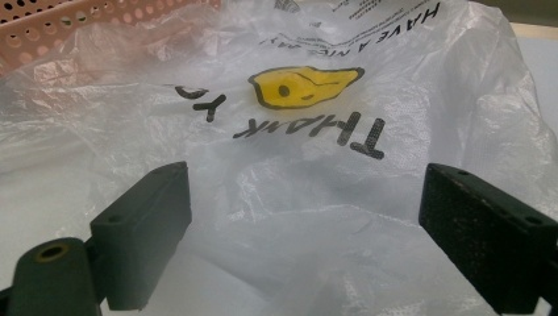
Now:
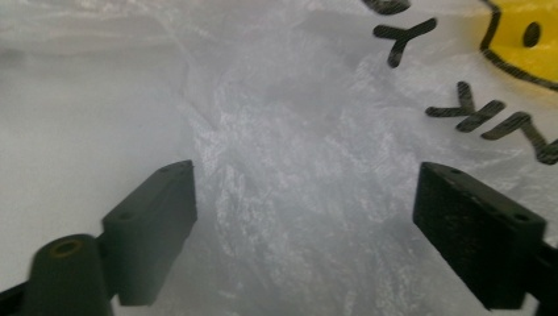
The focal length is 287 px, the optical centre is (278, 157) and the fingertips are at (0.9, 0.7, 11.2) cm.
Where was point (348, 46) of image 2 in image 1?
[181, 117]
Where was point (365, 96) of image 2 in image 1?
[198, 139]
